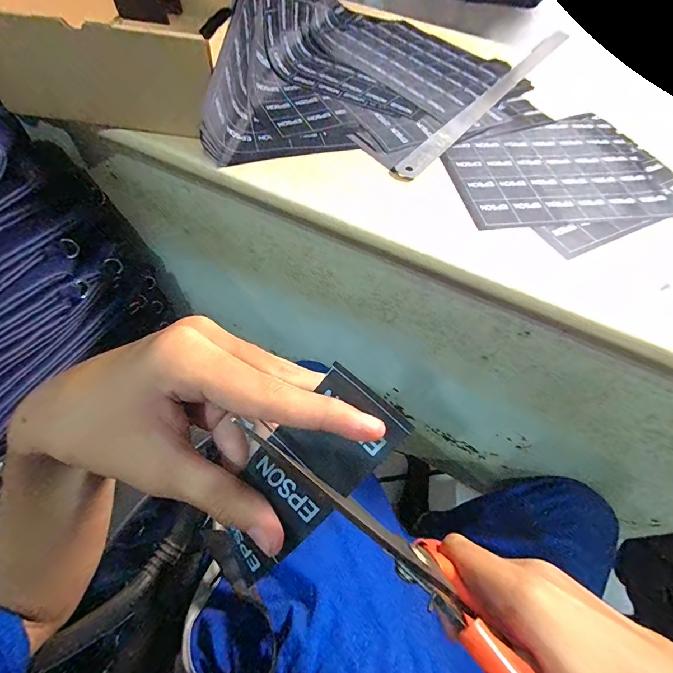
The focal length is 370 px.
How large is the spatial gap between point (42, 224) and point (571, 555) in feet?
2.68

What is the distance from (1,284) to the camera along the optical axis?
44.3 centimetres

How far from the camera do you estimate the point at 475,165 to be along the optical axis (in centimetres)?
45.1

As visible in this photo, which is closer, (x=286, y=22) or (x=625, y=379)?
(x=625, y=379)

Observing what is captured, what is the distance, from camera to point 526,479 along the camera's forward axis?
0.65 metres

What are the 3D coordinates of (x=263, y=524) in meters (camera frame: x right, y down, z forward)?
(-0.030, 0.077, 0.152)

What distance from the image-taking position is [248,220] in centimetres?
48.7

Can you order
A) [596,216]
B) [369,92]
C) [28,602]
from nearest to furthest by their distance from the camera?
1. [28,602]
2. [596,216]
3. [369,92]

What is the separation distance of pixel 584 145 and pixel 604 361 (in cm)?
30.5

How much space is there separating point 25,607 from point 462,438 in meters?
0.62

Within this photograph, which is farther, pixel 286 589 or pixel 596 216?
pixel 596 216

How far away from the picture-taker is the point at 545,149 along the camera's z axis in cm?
48.3

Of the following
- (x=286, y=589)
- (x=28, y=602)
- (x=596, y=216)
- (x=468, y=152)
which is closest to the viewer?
(x=28, y=602)

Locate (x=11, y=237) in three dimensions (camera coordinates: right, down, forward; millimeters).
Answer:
(-397, -121, 454)

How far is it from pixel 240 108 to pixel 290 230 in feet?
0.51

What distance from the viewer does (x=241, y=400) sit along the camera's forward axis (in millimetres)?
134

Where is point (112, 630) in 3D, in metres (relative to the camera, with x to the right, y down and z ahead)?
(-0.251, 0.330, 0.417)

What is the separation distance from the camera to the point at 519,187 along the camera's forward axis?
0.43 m

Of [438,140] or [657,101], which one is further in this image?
[657,101]

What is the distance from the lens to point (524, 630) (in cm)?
14.8

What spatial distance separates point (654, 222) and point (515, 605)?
449 millimetres

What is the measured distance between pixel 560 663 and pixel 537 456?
1.696 feet

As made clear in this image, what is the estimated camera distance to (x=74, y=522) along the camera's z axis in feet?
0.71
